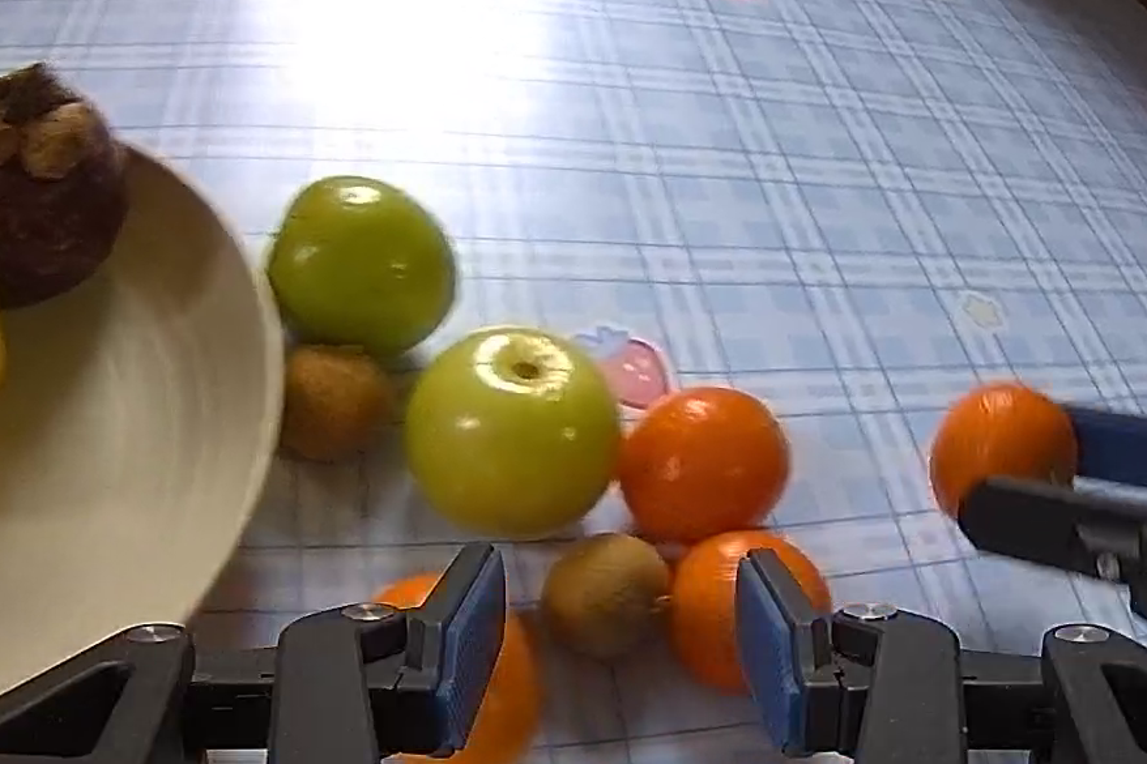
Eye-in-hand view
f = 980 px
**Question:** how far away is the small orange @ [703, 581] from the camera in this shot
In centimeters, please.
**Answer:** 20.1cm

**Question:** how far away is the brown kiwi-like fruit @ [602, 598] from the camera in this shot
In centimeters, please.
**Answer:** 19.6cm

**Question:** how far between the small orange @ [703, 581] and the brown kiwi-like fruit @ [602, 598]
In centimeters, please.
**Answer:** 2.2cm

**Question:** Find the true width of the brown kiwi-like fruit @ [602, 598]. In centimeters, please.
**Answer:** 2.5cm

